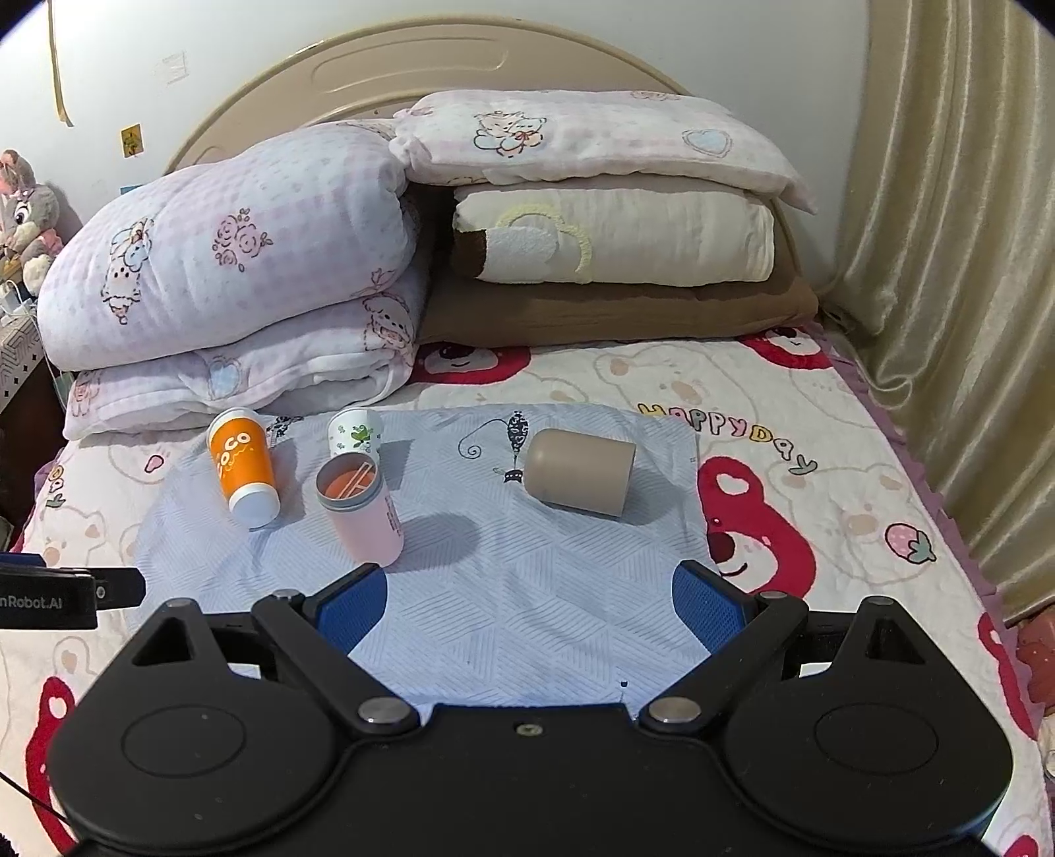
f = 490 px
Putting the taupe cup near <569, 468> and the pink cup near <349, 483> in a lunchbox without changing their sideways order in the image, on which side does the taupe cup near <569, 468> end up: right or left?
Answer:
Right
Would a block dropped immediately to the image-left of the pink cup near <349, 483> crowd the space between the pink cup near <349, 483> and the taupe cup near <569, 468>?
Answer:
No
